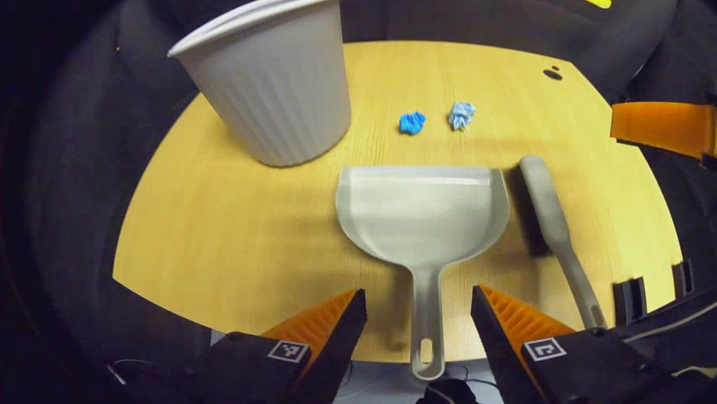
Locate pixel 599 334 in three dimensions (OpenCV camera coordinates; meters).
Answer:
(0.087, 0.060, 0.051)

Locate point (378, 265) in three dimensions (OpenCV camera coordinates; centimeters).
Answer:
(1.9, 7.4, 25.6)

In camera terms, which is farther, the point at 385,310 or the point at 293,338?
the point at 385,310

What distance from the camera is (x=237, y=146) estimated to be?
38.1 centimetres

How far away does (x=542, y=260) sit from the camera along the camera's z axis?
0.22 meters

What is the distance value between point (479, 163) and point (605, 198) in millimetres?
205

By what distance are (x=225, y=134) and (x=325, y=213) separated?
27.7cm

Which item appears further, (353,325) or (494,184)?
(494,184)

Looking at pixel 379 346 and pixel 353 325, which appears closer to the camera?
pixel 353 325

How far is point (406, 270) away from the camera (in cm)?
24.7

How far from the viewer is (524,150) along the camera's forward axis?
292 mm

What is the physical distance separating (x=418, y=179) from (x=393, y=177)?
0.094 ft

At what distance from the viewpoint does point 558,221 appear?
0.20 metres

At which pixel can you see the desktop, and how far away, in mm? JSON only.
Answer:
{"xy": [238, 245], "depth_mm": 296}

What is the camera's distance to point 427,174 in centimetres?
28.3

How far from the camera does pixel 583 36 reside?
0.29 m

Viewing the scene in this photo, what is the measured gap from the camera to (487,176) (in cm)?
26.9

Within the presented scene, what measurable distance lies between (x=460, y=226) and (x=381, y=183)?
0.10 m
